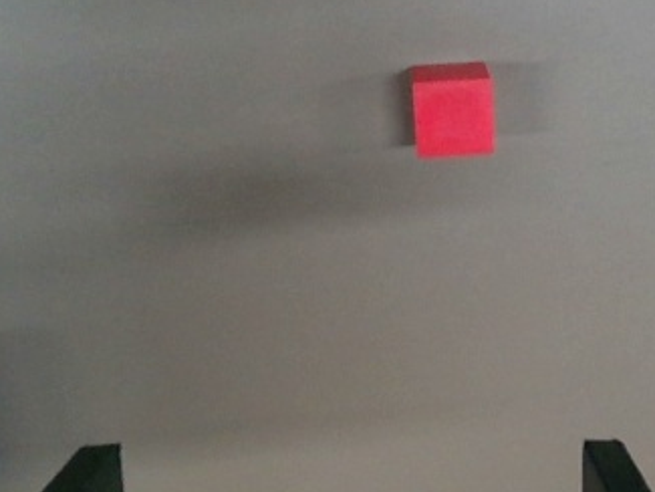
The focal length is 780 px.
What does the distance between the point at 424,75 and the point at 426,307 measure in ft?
0.43

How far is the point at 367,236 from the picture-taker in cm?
40.5

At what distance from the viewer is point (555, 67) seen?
0.36 meters

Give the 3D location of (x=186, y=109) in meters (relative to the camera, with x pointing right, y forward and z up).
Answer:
(-0.068, 0.385, 0.067)

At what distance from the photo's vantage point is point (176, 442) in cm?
47.2

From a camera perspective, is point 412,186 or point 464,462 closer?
point 412,186

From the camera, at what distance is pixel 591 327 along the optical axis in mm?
416

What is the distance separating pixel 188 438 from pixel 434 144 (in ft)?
0.77

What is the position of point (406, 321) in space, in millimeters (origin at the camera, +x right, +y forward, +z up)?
(43, 425, -40)

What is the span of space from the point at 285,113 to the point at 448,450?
0.715 ft

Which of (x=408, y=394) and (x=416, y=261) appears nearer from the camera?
(x=416, y=261)

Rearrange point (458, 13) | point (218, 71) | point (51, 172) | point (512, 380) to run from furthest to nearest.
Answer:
point (512, 380), point (51, 172), point (218, 71), point (458, 13)

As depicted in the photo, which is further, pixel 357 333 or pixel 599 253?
pixel 357 333

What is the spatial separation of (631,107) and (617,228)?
6.4 cm

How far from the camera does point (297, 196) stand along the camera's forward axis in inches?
15.72

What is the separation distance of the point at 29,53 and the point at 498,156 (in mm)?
232

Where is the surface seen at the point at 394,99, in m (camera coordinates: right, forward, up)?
(0.032, 0.373, 0.071)

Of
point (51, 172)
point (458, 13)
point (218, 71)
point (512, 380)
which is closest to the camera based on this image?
point (458, 13)

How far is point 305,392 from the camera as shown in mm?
449

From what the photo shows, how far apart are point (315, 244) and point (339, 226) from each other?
0.64 inches

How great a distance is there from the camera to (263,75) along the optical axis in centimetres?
37.4

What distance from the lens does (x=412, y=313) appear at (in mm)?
422

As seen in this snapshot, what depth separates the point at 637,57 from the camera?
13.86 inches
